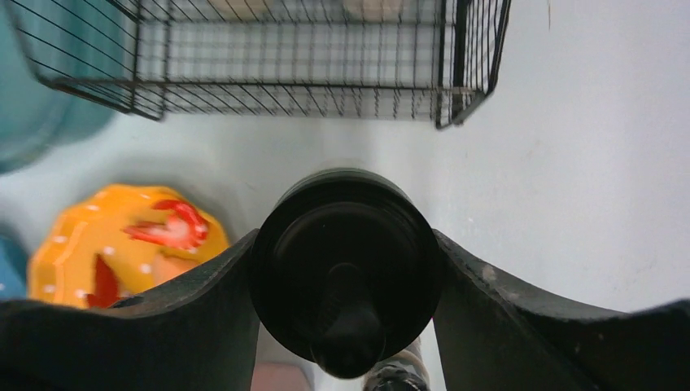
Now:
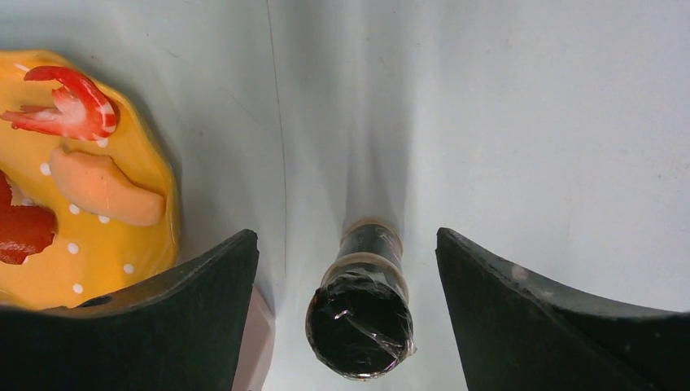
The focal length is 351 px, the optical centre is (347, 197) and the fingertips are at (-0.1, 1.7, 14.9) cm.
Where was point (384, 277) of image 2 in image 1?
[413, 368]
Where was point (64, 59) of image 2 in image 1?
[175, 191]
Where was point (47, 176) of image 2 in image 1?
[147, 274]
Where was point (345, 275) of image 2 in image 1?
[388, 367]
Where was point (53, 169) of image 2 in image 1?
[153, 269]
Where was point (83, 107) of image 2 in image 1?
[186, 227]
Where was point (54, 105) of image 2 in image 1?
[163, 223]
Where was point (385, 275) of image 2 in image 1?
[414, 367]
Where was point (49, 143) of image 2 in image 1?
[152, 250]
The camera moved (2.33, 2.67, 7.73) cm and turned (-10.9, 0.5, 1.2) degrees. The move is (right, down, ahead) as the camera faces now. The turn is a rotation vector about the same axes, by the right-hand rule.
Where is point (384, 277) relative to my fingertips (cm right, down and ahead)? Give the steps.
In image 1: (413, 368)
Lens distortion: small
With the camera's turn undone = (413, 368) rotated by (10.9, -0.5, -1.2) degrees = (408, 290)
Disparity in x = 408 - 384 = 24 px
Pixels from centre = 408 - 347 = 61 px
Depth = (focal length * move right - pixels from centre * move ahead) / disparity = (351 * 2.33 - 61 * 7.73) / 24 = (817.83 - 471.53) / 24 = 346.3 / 24 = 14.4 cm
Right of the camera = (x - centre x) * depth / focal length = (384 - 347) * 14.4 / 351 = 1.5 cm
Down from the camera = (y - centre y) * depth / focal length = (277 - 197) * 14.4 / 351 = 3.3 cm
From the fingertips = (right, down, depth) - fingertips = (1.5, 3.3, 14.4) - (-0.1, 1.7, 14.9) = (1.6, 1.6, -0.5) cm
Would the fingertips close on that exact spot? yes
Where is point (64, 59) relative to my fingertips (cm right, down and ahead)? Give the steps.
In image 1: (175, 191)
Lens distortion: small
With the camera's turn undone = (175, 191) rotated by (10.9, -0.5, -1.2) degrees = (167, 127)
Disparity in x = 167 - 64 = 103 px
Pixels from centre = 167 - 347 = -180 px
Depth = (focal length * move right - pixels from centre * move ahead) / disparity = (351 * 2.33 - (-180) * 7.73) / 103 = (817.83 - (-1391.4)) / 103 = 2209.23 / 103 = 21.4 cm
Right of the camera ≈ -17.5 cm
Down from the camera ≈ -8.5 cm
From the fingertips = (right, down, depth) - fingertips = (-17.5, -8.5, 21.4) - (-0.1, 1.7, 14.9) = (-17.4, -10.2, 6.5) cm
Would the fingertips close on that exact spot? no
